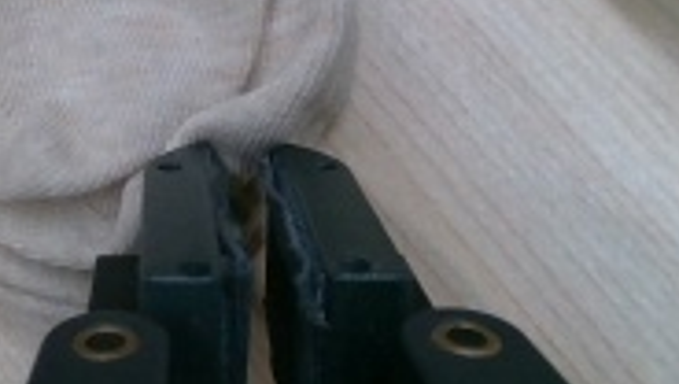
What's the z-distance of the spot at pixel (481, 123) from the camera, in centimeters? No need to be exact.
about 13 centimeters
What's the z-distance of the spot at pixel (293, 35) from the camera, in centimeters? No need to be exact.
about 10 centimeters
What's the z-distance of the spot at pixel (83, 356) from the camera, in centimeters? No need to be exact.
about 6 centimeters
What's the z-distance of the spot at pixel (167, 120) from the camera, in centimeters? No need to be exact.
about 9 centimeters
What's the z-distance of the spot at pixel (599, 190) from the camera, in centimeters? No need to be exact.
about 13 centimeters
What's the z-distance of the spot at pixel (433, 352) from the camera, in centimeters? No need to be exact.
about 7 centimeters
